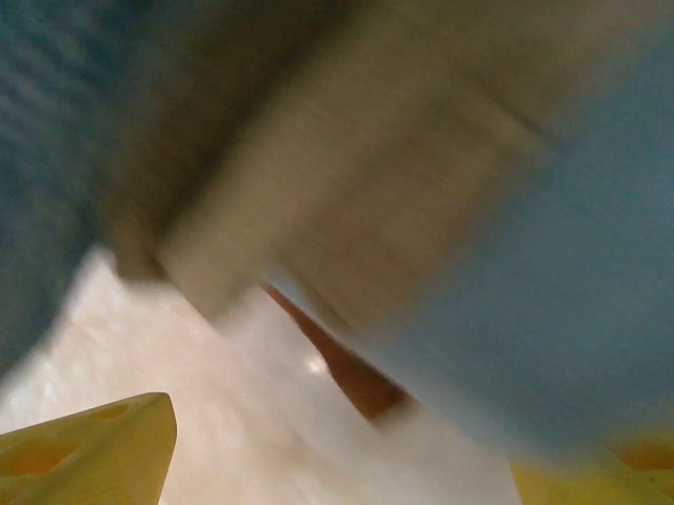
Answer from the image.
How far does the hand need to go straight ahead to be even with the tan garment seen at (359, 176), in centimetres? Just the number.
3.0
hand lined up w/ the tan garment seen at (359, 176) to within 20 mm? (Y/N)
N
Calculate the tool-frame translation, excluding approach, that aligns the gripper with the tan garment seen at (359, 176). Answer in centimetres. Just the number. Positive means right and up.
(0.5, 4.6)
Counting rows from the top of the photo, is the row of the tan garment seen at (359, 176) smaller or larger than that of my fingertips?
smaller
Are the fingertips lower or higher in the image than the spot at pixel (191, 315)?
lower
